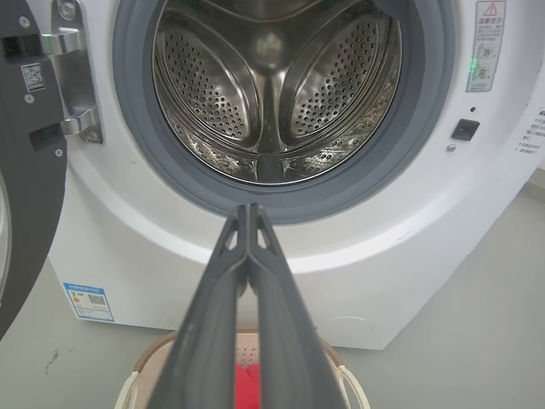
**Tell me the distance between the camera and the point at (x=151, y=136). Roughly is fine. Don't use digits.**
Thirty-two centimetres

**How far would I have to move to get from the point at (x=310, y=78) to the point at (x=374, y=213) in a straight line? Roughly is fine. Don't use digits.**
Forty centimetres

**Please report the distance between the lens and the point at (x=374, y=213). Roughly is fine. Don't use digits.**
Thirty-nine centimetres

